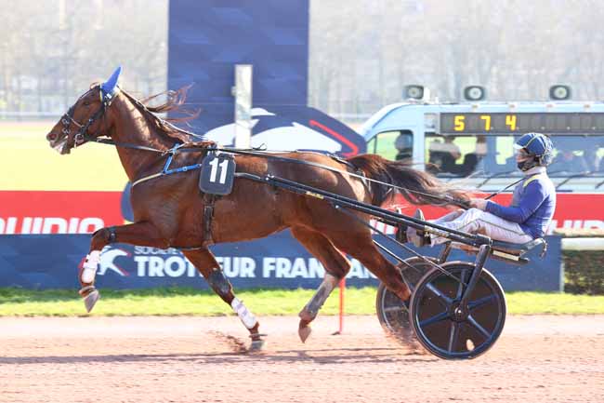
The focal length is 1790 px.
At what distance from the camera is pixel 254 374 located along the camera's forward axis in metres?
12.5

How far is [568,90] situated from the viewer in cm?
3269

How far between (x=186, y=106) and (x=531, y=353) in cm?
851

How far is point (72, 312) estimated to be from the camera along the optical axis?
709 inches

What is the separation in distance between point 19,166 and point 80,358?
42.9 metres

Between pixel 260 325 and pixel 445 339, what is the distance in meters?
3.84

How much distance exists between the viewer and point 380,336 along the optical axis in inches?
630

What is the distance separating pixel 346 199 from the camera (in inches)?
547

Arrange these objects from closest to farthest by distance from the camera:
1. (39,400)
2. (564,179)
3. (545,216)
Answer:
(39,400), (545,216), (564,179)

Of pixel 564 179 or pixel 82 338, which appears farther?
pixel 564 179

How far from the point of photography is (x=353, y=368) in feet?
42.9

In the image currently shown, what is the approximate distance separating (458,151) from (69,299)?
11.1m

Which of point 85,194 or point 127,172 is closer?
point 127,172

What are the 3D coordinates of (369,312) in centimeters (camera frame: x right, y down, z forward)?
(70, 115, 1869)

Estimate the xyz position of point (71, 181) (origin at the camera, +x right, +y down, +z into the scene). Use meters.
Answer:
(-6.51, -0.55, 50.56)

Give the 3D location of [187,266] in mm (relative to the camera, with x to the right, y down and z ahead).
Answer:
(-1287, 729, 20094)

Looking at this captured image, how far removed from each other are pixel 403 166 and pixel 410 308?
1.92 meters

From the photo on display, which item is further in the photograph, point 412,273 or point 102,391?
point 412,273

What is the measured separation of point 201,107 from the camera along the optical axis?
2177 cm

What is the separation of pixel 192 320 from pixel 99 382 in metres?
5.63

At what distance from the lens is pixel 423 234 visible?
1387 cm

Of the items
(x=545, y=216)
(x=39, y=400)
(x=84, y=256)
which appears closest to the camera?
(x=39, y=400)

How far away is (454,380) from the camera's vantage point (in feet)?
40.6
